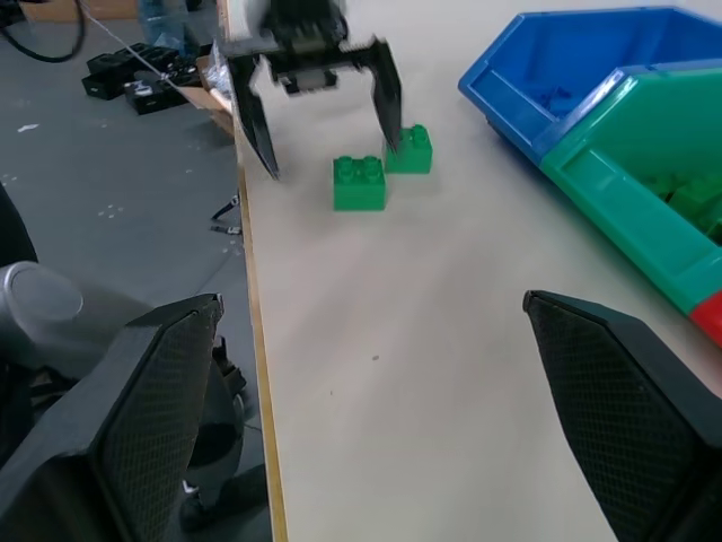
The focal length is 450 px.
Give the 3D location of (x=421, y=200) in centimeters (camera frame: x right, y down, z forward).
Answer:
(4.3, -4.3, 29.0)

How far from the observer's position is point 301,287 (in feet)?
0.777

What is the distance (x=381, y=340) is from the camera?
21.3 cm

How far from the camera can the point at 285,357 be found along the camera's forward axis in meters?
0.205

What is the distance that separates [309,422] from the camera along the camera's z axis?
0.183m

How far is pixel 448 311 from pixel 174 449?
170 mm

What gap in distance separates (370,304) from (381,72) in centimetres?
15.1

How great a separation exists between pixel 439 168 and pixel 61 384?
342mm

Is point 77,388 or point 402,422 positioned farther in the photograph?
point 402,422

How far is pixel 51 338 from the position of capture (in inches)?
13.29

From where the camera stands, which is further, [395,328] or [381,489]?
[395,328]

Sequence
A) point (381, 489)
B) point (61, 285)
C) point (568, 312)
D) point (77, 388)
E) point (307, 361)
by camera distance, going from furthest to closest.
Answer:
point (61, 285), point (307, 361), point (381, 489), point (568, 312), point (77, 388)

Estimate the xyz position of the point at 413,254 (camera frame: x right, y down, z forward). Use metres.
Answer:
(0.033, -0.007, 0.255)

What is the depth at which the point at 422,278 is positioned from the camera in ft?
0.792

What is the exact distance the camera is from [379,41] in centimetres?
28.5

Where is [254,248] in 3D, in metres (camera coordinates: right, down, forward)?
(-0.058, -0.011, 0.257)

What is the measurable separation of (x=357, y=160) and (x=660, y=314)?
186 mm

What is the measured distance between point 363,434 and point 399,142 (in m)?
0.189

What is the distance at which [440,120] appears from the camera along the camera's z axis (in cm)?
36.1

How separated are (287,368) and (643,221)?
7.30 inches

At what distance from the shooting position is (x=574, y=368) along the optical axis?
83 mm

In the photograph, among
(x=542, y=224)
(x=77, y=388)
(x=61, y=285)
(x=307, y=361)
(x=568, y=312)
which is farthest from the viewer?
(x=61, y=285)

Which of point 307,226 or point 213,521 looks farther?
point 213,521
